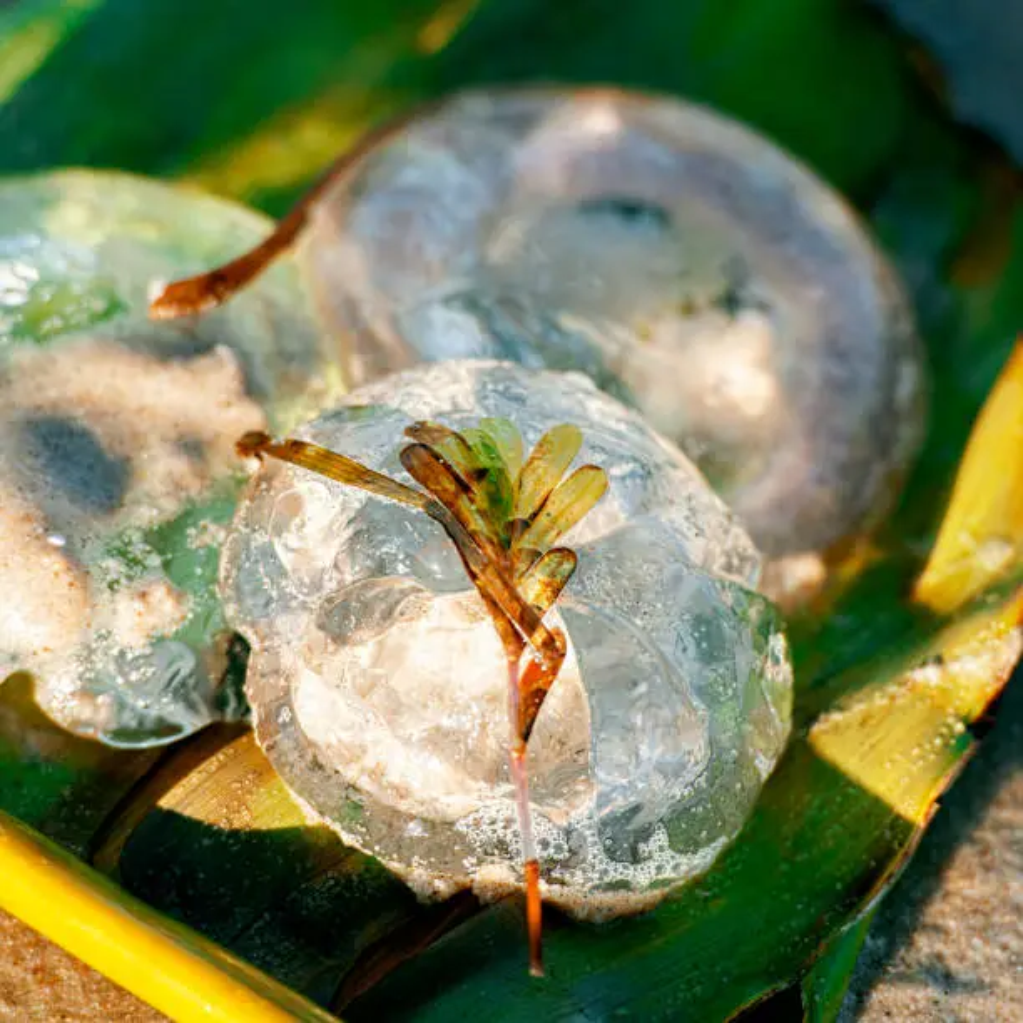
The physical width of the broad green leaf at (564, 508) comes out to 0.5 cm.
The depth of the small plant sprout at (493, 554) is 22.2 cm.
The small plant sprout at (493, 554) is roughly 4.3 cm across.
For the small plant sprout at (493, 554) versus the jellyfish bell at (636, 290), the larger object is the jellyfish bell.
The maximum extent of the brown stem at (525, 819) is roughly 3.9 cm.
